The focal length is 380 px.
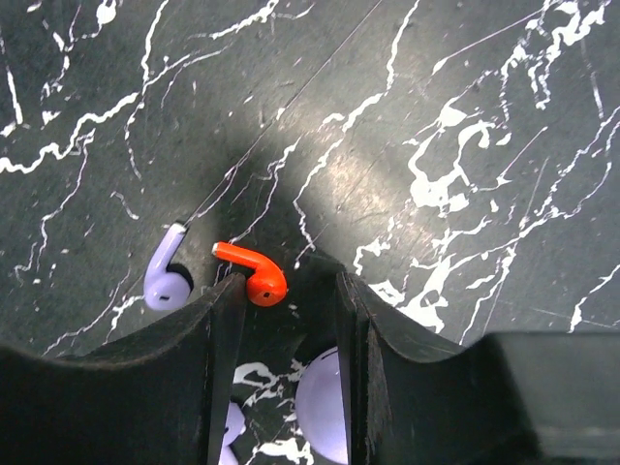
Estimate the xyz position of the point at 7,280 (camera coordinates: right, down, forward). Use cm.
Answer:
(-11.8, 1.7, 14.6)

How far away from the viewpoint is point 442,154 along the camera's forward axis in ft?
0.493

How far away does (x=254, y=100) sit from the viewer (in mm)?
141

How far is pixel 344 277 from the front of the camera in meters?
0.137

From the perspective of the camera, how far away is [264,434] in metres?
0.166

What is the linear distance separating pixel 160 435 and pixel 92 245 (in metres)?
0.105

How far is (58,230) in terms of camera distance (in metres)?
0.144

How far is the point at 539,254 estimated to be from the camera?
16.1 centimetres

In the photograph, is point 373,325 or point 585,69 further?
point 585,69

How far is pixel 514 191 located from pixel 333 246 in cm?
7.8

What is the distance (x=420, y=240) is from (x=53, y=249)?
0.474ft

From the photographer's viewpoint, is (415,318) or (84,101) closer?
(84,101)

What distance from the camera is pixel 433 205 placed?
15.4 centimetres

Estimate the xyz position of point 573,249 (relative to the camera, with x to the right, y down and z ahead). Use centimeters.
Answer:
(11.3, 0.6, 16.2)

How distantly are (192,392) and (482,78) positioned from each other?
14.7 centimetres

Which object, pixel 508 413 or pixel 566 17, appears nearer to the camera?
pixel 508 413

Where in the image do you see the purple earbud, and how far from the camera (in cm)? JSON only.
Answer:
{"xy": [167, 277], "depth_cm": 14.2}

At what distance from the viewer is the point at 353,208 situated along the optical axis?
0.151 metres
